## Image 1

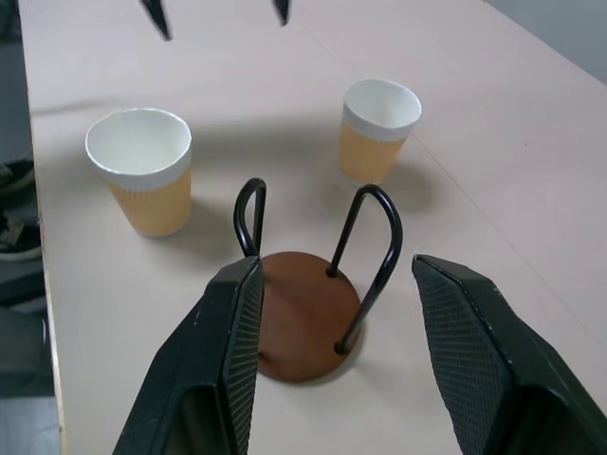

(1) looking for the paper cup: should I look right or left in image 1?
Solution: left
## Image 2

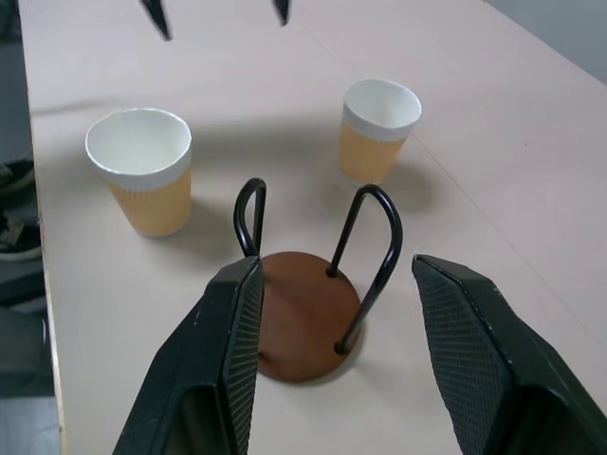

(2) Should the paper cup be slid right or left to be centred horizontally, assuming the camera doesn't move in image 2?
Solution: right
